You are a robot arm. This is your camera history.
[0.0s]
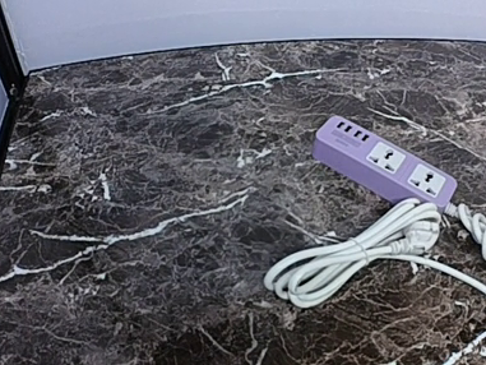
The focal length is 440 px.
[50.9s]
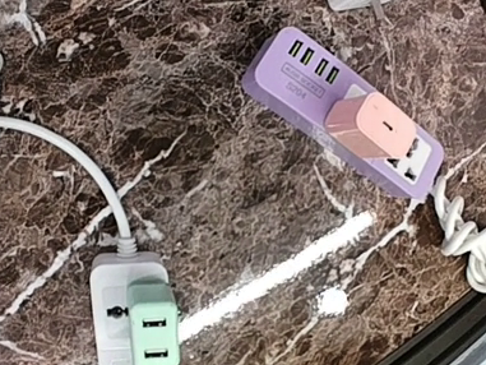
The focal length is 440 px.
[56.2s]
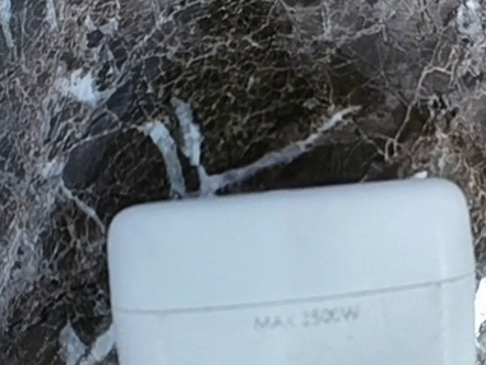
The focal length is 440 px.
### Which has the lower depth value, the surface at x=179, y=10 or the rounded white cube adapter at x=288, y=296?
The rounded white cube adapter at x=288, y=296.

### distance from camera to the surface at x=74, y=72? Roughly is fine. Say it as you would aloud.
Twelve centimetres.

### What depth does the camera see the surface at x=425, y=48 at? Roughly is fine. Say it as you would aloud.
Twelve centimetres.

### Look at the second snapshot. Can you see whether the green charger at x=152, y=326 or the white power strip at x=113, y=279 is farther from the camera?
The white power strip.

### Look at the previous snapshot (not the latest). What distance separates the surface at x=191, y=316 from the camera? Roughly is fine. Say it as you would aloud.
Thirty centimetres.

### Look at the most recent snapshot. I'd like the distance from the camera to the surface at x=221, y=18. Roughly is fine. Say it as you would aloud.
Twelve centimetres.

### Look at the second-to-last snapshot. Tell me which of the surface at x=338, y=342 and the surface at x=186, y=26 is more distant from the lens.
The surface at x=338, y=342.

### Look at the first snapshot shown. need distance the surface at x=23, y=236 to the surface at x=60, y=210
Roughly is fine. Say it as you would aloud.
Five centimetres.

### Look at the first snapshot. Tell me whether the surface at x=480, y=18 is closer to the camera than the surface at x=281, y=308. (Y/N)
N.

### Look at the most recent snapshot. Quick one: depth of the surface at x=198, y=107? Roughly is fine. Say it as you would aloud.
Twelve centimetres.

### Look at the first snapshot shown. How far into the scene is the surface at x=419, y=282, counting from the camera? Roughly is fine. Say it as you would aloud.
Thirty-eight centimetres.

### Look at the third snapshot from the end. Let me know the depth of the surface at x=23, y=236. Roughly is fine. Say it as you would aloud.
Forty-one centimetres.

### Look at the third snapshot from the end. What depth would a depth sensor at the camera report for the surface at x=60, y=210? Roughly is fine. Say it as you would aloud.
Forty-three centimetres.

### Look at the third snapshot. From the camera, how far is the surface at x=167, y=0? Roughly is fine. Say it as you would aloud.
Twelve centimetres.

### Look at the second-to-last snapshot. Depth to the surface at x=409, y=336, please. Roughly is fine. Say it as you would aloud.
Thirty-five centimetres.

